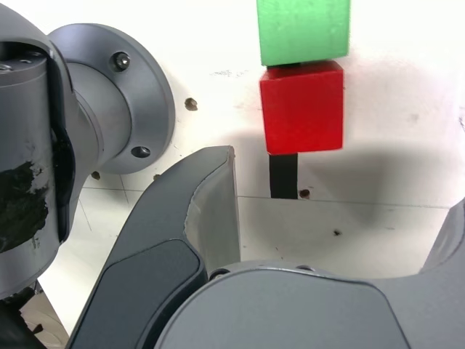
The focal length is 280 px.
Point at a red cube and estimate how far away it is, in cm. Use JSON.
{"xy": [301, 107], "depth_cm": 14.0}
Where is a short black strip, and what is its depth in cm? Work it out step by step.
Location: (283, 177)
Opposite edges: (269, 176), (296, 176)
Size in the image = 296 - 269 = 27 px
True size ≈ 1.9 cm
Distance from the camera = focal length * true size / size in the image = 280 * 1.9 / 27 = 19.7 cm
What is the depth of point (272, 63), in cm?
13.3
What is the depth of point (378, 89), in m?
0.17
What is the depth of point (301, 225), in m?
0.22
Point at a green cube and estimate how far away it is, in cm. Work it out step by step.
Location: (302, 30)
Opposite edges: (259, 33), (349, 33)
Size in the image = 349 - 259 = 90 px
True size ≈ 3.9 cm
Distance from the camera = focal length * true size / size in the image = 280 * 3.9 / 90 = 12.1 cm
